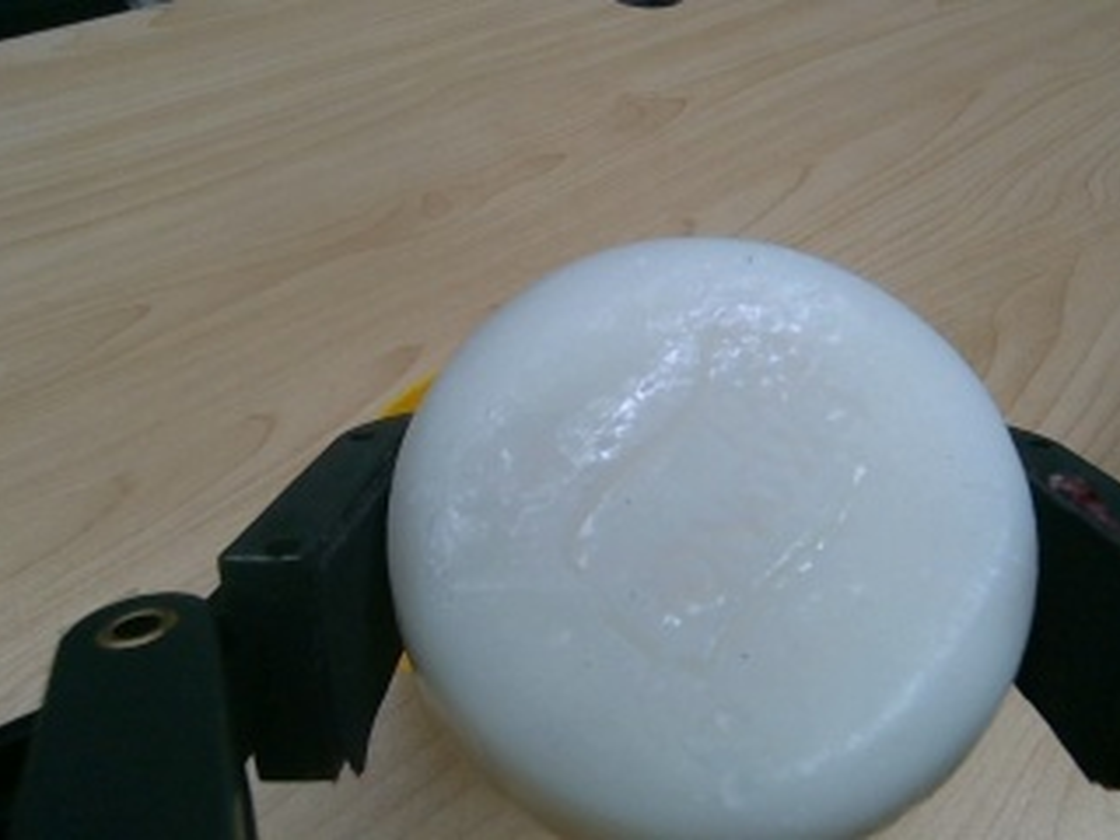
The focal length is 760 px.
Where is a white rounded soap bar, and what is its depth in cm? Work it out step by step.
Pixel: (712, 523)
Edges: (390, 539), (1034, 539)
Apparent size = 1034 − 390 = 644 px
Real size ≈ 6.3 cm
Distance from the camera = focal length × real size / apparent size = 760 × 6.3 / 644 = 7.4 cm
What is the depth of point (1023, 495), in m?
0.075
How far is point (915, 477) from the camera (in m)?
0.073
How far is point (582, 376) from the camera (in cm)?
7.7
